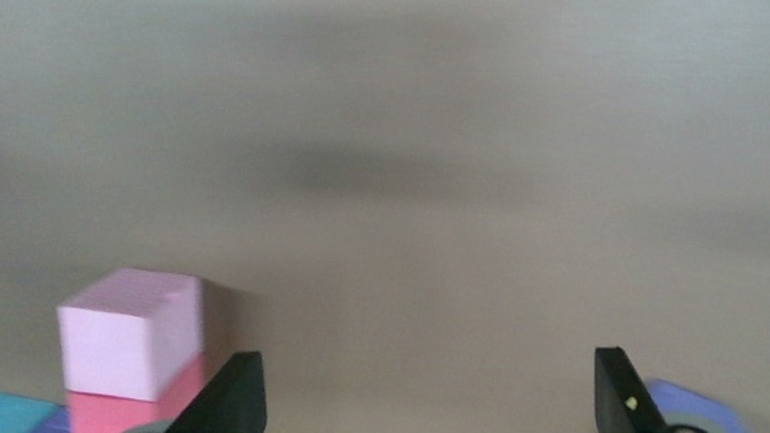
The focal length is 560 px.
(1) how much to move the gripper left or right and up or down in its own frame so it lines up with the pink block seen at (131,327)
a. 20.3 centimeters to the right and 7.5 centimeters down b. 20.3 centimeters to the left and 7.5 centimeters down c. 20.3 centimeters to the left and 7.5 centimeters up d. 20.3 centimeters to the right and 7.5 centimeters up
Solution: b
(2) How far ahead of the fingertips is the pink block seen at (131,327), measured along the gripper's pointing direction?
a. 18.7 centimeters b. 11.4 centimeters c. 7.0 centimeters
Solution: a
